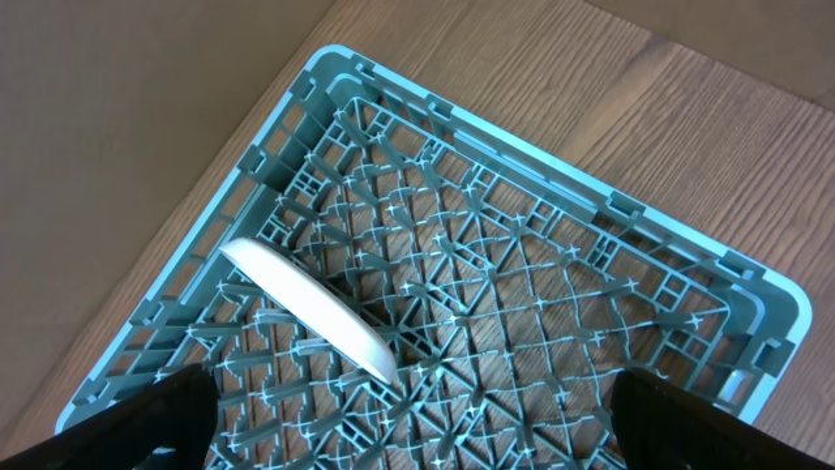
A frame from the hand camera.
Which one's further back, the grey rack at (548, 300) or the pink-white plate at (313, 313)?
grey rack
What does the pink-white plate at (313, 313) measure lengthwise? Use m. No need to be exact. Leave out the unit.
0.17
